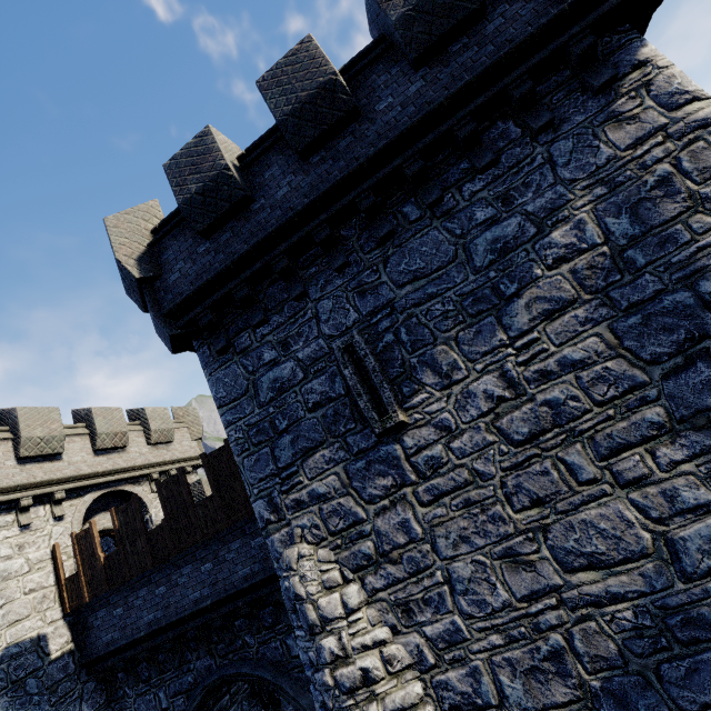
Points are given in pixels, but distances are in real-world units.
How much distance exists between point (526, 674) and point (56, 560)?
14.4 metres

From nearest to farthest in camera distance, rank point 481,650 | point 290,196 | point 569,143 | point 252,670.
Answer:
point 481,650
point 569,143
point 290,196
point 252,670

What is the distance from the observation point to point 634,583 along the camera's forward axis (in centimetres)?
465

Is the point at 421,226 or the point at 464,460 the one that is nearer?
the point at 464,460

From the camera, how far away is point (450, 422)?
225 inches

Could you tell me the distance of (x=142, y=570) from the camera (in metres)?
10.6

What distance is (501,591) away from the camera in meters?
5.16

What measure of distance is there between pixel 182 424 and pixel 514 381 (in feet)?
61.0

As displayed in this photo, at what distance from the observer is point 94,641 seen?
1119 cm

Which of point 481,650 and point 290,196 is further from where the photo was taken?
point 290,196

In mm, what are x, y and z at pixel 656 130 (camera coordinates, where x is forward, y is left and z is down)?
(5281, -4464, -3342)

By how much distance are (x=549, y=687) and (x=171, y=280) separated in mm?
9406

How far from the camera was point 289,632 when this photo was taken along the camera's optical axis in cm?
955

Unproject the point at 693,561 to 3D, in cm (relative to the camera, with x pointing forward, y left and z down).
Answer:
(448, -426, 260)

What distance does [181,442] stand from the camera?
18.7 meters

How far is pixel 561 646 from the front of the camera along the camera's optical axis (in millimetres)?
4824

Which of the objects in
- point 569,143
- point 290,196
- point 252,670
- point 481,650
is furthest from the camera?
point 252,670

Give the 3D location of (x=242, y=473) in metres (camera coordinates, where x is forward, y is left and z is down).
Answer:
(7.04, 2.23, 2.34)

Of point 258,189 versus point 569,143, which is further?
point 258,189

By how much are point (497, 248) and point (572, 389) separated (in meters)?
2.50

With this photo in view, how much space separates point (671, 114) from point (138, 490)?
20118 millimetres

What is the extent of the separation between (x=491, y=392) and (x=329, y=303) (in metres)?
3.30

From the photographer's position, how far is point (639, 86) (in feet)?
17.9
